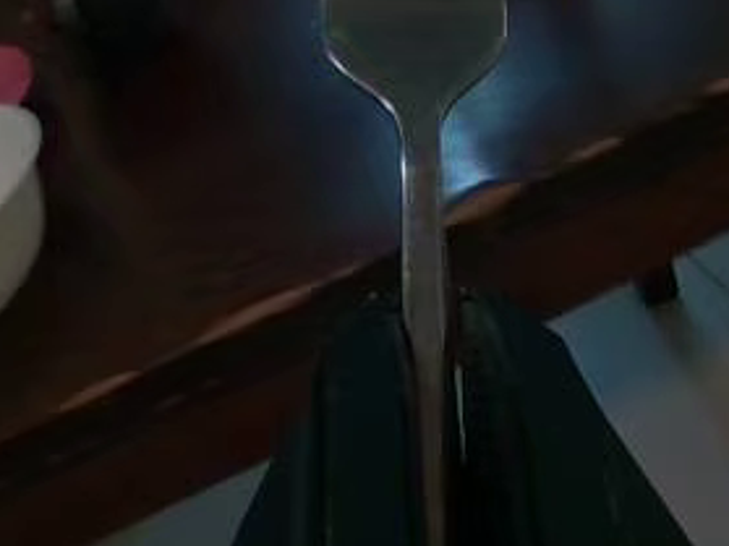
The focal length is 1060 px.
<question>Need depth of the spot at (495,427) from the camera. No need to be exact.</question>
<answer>Estimated at 8 cm.</answer>
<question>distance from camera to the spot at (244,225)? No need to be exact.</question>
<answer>Roughly 38 cm.</answer>
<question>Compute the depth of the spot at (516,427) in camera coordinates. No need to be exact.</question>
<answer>It's 8 cm away.</answer>
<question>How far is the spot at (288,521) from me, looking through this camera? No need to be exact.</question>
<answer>The depth is 8 cm.</answer>
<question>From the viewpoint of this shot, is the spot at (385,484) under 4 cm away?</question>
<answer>No</answer>
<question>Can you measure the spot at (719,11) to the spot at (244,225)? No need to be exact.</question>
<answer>I'd say 18 cm.</answer>
